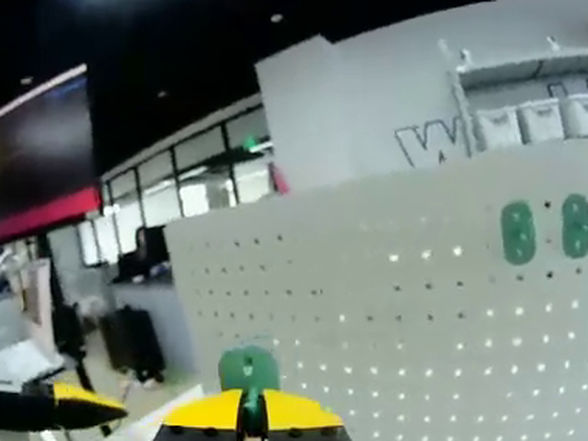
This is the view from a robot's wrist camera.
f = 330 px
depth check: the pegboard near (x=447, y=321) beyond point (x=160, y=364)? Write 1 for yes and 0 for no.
0
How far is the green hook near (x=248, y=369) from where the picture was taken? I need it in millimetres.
118 millimetres
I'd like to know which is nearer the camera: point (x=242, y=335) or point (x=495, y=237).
point (x=495, y=237)
